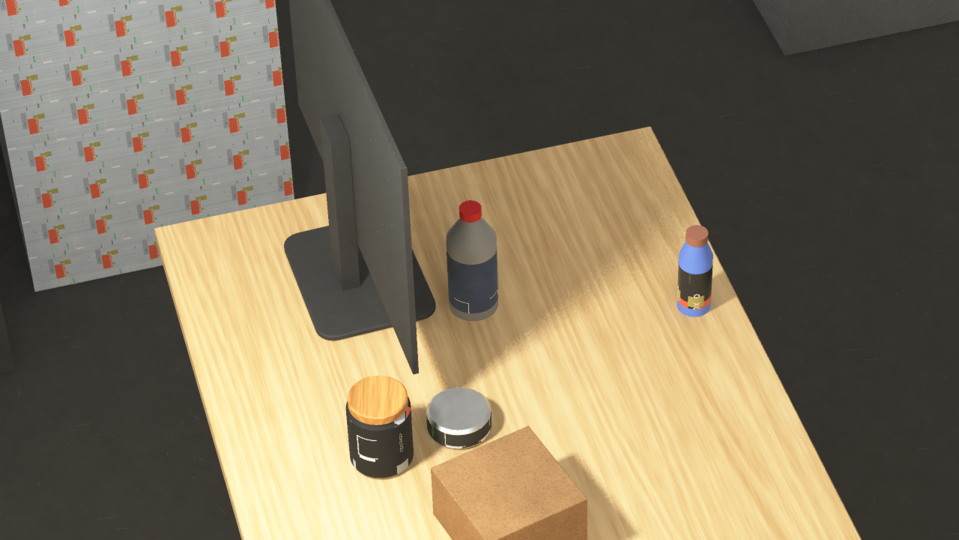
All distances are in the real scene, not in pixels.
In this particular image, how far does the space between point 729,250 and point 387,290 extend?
50.35 inches

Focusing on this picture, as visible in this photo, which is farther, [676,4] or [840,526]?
[676,4]

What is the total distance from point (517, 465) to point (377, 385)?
0.702 ft

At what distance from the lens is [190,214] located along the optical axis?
4.583m

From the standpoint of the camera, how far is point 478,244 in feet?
11.676

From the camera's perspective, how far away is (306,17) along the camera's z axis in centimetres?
361.0

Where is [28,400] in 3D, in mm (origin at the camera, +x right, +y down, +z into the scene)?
(-748, 216, 4420)

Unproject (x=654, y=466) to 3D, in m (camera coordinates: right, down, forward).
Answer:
(0.226, 0.254, 3.446)

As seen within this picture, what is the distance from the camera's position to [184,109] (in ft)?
14.513

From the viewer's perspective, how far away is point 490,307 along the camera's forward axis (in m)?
3.642

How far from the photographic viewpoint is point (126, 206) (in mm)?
4530

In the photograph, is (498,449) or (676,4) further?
(676,4)

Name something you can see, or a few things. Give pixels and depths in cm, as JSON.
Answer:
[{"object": "monitor", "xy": [362, 196], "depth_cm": 350.7}, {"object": "bottle", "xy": [472, 265], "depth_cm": 357.3}]

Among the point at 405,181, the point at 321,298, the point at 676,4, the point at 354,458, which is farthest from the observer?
the point at 676,4

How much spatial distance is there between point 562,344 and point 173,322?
3.710 feet

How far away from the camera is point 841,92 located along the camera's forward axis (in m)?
4.942

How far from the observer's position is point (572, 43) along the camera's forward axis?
5.065 metres

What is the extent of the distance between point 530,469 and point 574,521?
3.41 inches
